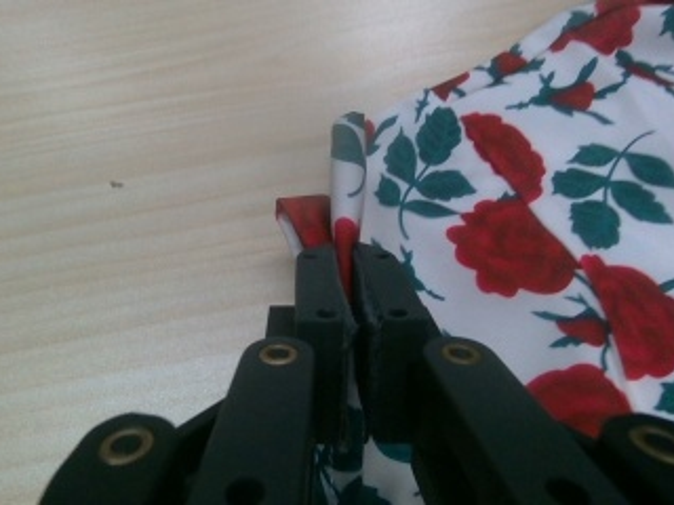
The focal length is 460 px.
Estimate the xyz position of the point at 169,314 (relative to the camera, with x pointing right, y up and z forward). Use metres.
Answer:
(-0.047, -0.017, 0.125)

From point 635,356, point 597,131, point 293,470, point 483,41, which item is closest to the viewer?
point 293,470

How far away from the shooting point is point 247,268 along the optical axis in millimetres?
131

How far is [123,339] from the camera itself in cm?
12.1

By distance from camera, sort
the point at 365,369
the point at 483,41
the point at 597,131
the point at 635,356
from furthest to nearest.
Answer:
the point at 483,41 → the point at 597,131 → the point at 635,356 → the point at 365,369

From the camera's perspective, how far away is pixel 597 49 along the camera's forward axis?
166mm

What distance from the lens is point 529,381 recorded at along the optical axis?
4.67 inches

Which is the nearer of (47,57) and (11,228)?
(11,228)

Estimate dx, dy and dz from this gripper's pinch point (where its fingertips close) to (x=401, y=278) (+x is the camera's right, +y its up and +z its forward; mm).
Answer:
(13, 2, -23)

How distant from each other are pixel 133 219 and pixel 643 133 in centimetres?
16.2

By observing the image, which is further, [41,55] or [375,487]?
[41,55]

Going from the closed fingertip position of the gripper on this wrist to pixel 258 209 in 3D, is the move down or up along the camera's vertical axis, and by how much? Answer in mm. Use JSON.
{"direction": "up", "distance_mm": 21}

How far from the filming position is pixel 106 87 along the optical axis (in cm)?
16.2

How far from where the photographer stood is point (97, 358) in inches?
4.66

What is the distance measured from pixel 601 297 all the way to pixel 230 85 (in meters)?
0.14

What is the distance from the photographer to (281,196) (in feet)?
0.47

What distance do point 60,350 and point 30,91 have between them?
104 millimetres

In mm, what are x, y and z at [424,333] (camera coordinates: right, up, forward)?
(15, -14, 78)

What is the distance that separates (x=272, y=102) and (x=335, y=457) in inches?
4.68

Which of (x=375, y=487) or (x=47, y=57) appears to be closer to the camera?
(x=375, y=487)

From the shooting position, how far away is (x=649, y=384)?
0.393 ft

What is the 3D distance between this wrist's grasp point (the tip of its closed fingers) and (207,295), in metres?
0.04

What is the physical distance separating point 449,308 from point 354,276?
0.133ft

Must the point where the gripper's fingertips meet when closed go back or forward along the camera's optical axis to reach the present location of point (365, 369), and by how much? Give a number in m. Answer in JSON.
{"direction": "back", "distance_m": 0.032}

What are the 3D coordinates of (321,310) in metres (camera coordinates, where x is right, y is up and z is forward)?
(-0.003, -0.010, 0.080)

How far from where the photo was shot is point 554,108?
15.8 centimetres

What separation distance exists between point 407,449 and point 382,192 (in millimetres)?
77
